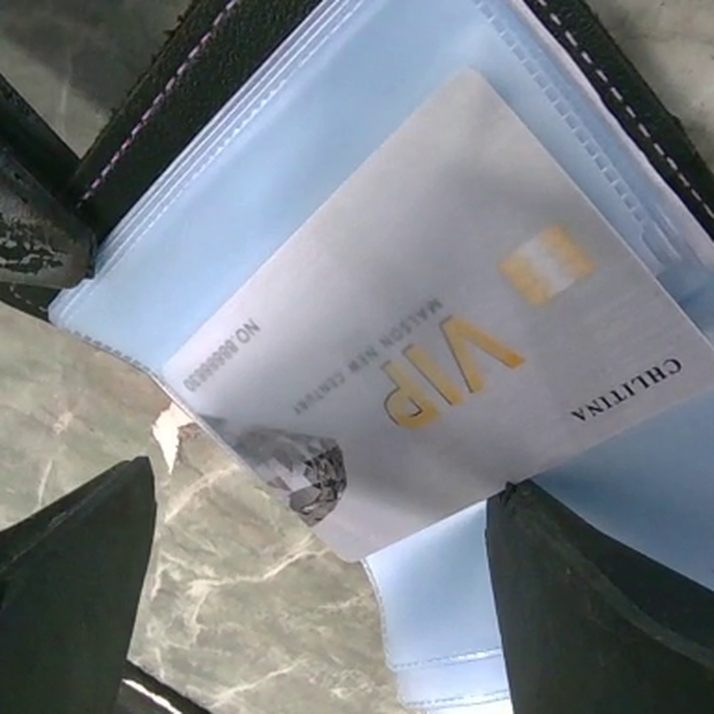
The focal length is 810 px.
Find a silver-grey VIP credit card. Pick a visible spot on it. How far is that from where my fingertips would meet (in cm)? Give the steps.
Where the fingertips would meet: at (315, 478), depth ≈ 14.9 cm
Silver-grey VIP credit card: at (437, 334), depth ≈ 12.7 cm
Forward = object depth − fingertip depth = 12.7 − 14.9 = -2.2 cm
Right of the fingertips ≈ 2.0 cm
Down from the fingertips ≈ -2.5 cm
Total distance = √(forward² + right² + down²) = √((-2.2)² + 2.0² + (-2.5)²) = 3.9 cm
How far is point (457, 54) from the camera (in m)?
0.104
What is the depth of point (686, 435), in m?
0.122
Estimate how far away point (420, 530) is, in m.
0.152
